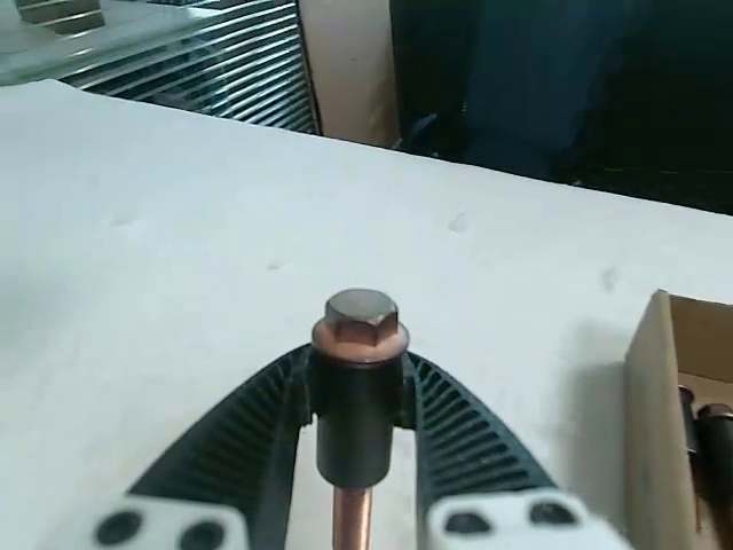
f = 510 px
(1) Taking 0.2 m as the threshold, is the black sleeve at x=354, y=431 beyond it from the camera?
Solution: nope
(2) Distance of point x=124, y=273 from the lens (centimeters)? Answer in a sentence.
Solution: In camera coordinates, point x=124, y=273 has a depth of 35.7 cm.
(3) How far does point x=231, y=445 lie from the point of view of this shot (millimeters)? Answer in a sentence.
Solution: Looking through the camera, point x=231, y=445 is about 93 mm away.
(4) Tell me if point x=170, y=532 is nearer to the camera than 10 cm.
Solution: yep
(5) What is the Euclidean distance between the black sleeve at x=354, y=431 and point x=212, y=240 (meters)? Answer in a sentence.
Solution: The direct distance between the black sleeve at x=354, y=431 and point x=212, y=240 works out to 0.306 m.
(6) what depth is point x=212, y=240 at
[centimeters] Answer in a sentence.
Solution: Point x=212, y=240 appears at a camera distance of 39.6 cm.
